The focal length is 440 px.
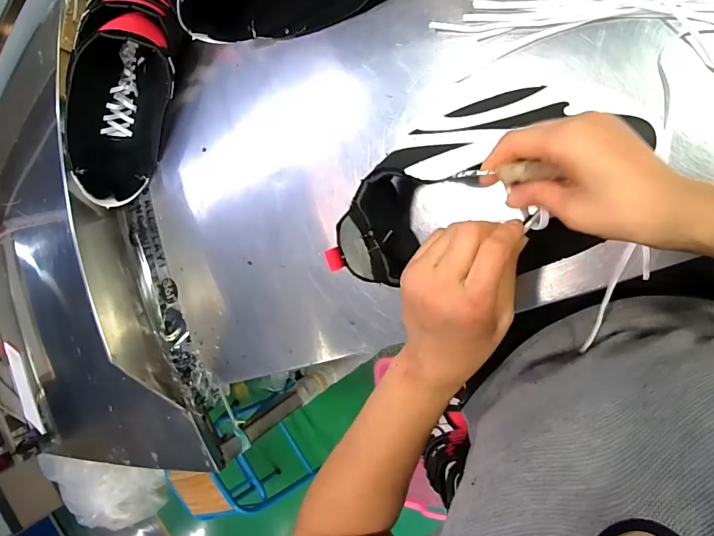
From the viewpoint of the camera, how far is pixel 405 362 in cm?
31.7

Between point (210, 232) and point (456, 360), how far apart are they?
34.7 cm

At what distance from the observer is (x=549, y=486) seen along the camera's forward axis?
184 millimetres

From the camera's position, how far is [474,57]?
1.078 feet

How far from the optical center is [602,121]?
20.2cm

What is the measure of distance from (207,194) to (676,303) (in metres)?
0.524

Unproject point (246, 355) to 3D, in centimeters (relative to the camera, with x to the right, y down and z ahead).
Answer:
(-13.5, 10.2, 51.1)

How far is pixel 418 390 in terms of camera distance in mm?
311

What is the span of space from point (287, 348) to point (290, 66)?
0.976ft

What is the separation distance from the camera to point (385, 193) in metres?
0.364

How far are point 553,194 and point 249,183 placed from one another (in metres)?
0.331

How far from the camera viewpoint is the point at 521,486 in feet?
0.634

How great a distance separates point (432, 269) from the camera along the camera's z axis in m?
0.278

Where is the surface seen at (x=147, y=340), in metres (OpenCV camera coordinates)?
(-0.294, 0.097, 0.554)

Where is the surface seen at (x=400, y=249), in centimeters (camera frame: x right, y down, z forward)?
(3.4, -1.5, 34.9)

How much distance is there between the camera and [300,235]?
44.9 centimetres
